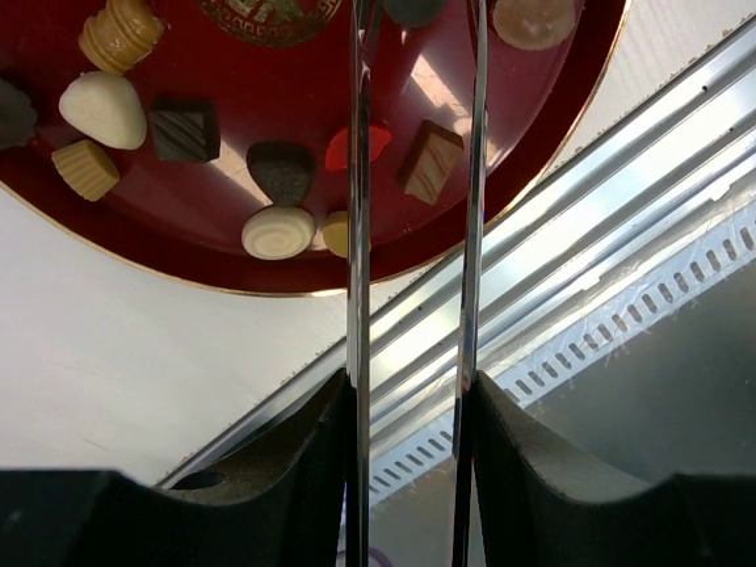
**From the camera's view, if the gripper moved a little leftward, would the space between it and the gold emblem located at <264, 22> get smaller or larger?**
smaller

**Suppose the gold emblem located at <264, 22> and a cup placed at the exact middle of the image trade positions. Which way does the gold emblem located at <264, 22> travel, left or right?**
right

